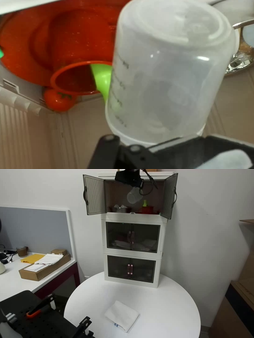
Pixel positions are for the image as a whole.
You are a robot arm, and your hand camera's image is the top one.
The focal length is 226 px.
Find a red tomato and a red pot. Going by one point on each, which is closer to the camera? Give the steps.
Red tomato: pixel (59, 100), depth: about 42.7 cm
Red pot: pixel (80, 43), depth: about 25.8 cm
Depths: 25.8 < 42.7
Answer: red pot
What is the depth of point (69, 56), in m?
0.251
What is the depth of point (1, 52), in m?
0.261
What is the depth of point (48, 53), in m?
0.331
